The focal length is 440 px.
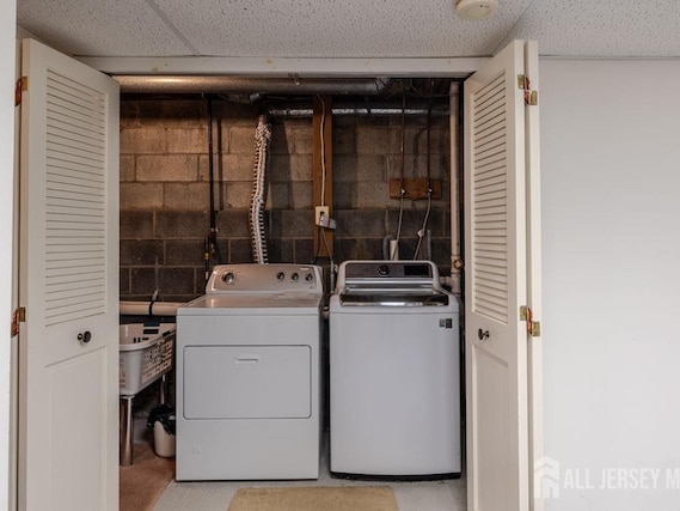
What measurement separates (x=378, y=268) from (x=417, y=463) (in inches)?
41.6

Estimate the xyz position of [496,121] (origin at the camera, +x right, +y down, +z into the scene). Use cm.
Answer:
(57, -48, 158)

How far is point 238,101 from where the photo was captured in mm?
2754

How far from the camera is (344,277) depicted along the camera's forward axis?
2.56 m

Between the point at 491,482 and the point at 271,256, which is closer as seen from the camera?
the point at 491,482

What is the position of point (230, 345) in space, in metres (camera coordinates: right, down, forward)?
(-0.56, 0.45, 2.20)

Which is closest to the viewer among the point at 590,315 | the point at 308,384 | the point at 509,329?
the point at 509,329

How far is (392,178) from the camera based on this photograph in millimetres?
2908

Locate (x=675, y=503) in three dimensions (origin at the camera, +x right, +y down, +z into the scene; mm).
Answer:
(1407, 1038, 1838)

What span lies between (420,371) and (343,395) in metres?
0.41

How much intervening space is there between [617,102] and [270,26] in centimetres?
144

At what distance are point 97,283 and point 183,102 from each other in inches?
66.5

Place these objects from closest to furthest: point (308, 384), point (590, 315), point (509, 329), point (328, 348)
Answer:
point (509, 329)
point (590, 315)
point (308, 384)
point (328, 348)

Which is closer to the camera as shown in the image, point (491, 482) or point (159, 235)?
point (491, 482)

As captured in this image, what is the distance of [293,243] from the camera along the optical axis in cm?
292

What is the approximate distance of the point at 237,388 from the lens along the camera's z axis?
219 cm

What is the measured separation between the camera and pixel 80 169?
1.57m

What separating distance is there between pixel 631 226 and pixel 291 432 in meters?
1.82

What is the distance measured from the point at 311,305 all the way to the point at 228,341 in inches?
17.9

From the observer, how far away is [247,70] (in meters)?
1.78

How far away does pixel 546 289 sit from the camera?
181cm

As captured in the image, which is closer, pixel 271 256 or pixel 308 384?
pixel 308 384

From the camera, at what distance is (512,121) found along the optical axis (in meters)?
1.44
